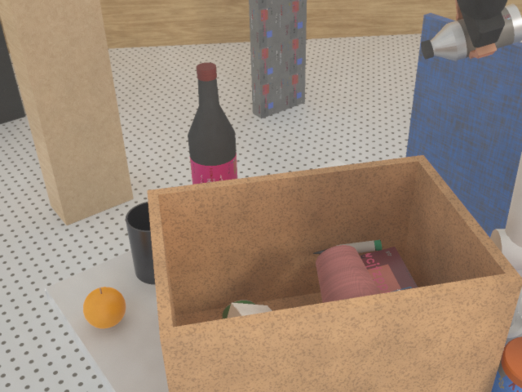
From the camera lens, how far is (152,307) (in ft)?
3.09

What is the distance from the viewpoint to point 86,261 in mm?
2065

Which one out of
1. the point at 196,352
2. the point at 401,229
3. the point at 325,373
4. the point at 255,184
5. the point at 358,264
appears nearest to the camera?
the point at 196,352

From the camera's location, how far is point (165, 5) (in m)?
3.49

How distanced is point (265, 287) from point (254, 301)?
0.103ft

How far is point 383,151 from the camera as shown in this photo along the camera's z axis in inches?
102.26

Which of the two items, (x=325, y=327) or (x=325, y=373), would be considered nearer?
(x=325, y=327)

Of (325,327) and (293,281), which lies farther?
(293,281)

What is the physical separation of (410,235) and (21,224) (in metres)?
1.71

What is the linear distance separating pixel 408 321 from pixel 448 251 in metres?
0.17

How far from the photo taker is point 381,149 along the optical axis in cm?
261.4

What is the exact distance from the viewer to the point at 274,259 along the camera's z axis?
0.90 meters

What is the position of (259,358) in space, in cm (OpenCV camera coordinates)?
(-0.1, 16.8, 64.3)

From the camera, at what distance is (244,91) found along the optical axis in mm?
3095

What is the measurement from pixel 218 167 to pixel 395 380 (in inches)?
17.25

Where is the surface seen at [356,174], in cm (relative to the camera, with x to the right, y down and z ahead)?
(13.0, -2.9, 84.4)

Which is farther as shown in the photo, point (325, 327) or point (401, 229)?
point (401, 229)

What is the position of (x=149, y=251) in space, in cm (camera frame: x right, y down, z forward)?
(-16.8, 8.3, 94.5)

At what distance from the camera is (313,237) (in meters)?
0.89

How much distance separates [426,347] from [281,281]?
0.943 feet

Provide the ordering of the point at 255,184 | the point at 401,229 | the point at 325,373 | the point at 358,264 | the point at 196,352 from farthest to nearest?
1. the point at 401,229
2. the point at 255,184
3. the point at 358,264
4. the point at 325,373
5. the point at 196,352

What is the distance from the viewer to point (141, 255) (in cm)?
95.4

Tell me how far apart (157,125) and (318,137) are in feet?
2.40
